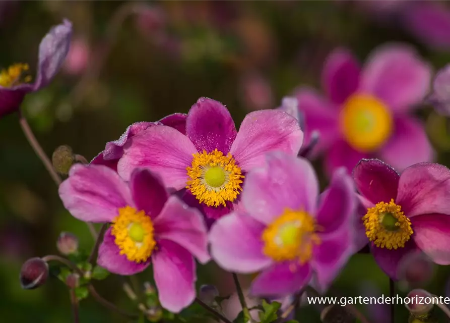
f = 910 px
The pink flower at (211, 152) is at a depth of 31.7 centimeters.
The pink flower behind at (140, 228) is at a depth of 29.5 centimeters.
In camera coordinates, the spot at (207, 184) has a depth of 31.1 centimeters.
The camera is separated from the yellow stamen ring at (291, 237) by 27.8 centimeters.
